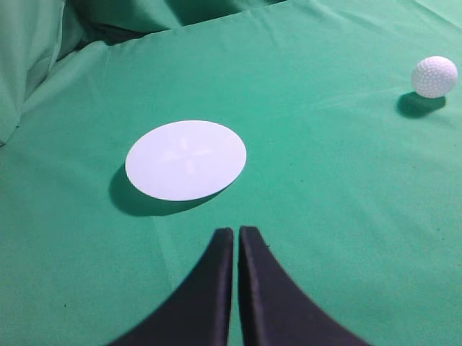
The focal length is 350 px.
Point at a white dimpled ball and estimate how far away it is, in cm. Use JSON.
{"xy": [435, 73], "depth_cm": 33.9}
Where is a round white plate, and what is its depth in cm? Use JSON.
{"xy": [185, 160], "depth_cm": 34.3}
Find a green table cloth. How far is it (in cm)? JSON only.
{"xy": [349, 185], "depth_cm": 29.2}
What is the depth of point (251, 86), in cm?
44.6
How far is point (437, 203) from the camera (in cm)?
26.2
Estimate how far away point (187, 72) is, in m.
0.51
